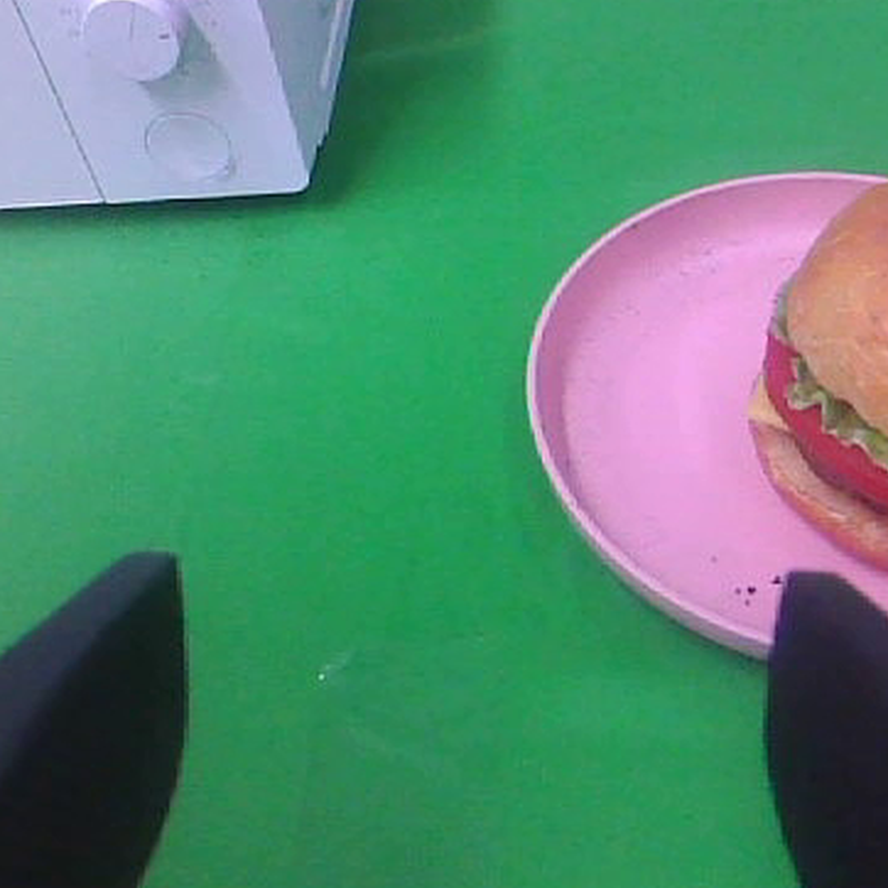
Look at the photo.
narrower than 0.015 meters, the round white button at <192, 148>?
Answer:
no
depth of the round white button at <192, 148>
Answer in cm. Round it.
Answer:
51 centimeters
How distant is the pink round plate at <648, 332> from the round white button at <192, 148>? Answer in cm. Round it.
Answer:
20 centimeters
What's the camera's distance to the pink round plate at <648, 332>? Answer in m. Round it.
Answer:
0.46 meters
